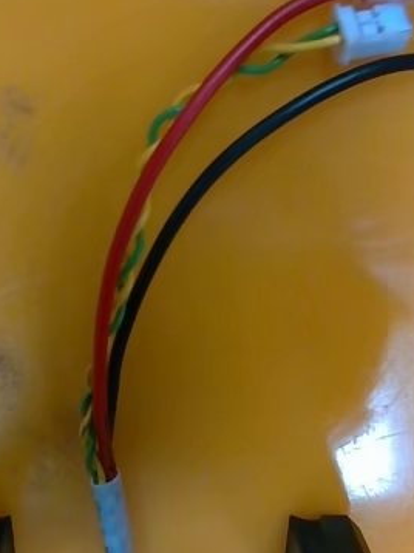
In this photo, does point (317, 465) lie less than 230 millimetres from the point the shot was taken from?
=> Yes
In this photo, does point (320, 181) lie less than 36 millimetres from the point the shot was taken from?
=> No
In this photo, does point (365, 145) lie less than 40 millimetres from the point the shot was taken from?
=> No
